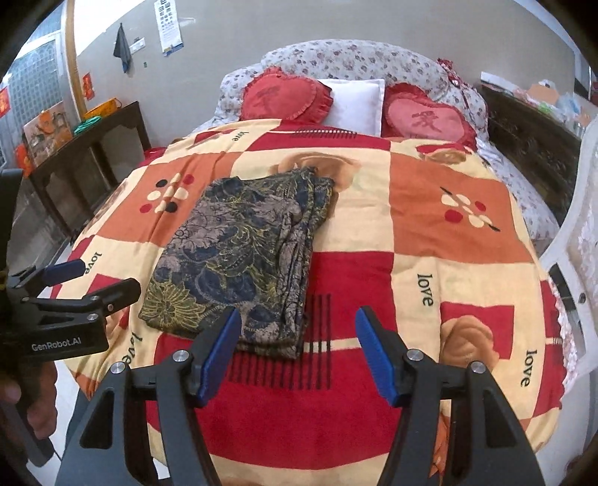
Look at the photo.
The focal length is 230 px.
**Question:** How distant is the surface at 116,172 from the surface at 332,132? In m, please.
**Answer:** 2.428 m

**Question:** Find the depth of the surface at 344,183. In m, please.
**Answer:** 0.366 m

**Question:** In this picture, how far from the camera is the surface at 378,407? In m, please.
**Answer:** 0.176 m

**Question:** What's the z-distance of the surface at 139,137 from the camera? In m, please.
**Answer:** 1.411 m

**Question:** In this picture, how far from the camera is the surface at 116,172? In m, please.
**Answer:** 1.750 m

**Question:** Which lies at the greater depth: the surface at 434,314 or the surface at 332,132?
**Answer:** the surface at 332,132

**Question:** Could you check if the surface at 268,55 is closer to the camera than 2 m? Write 1 for yes and 0 for no.
**Answer:** 1

